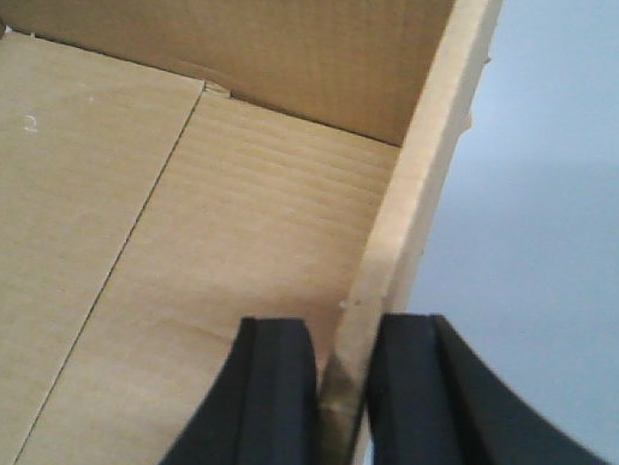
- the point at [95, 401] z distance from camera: 12.0 inches
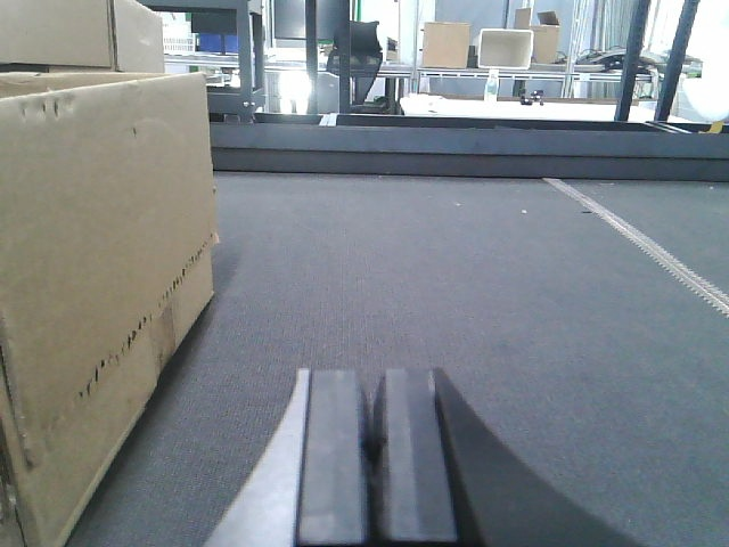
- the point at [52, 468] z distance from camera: 9.9 inches
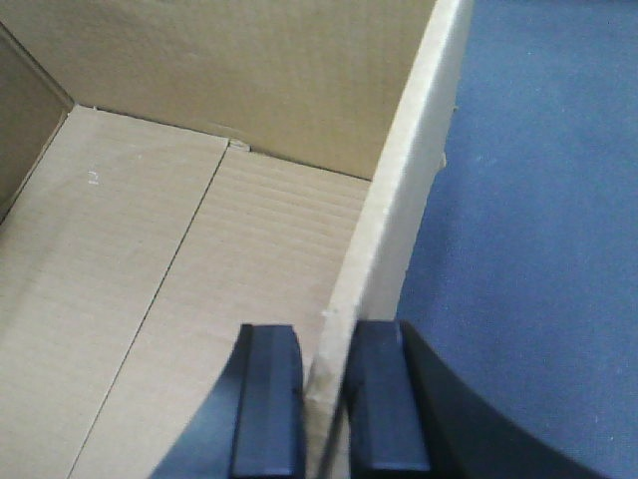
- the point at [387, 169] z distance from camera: 4.3 inches
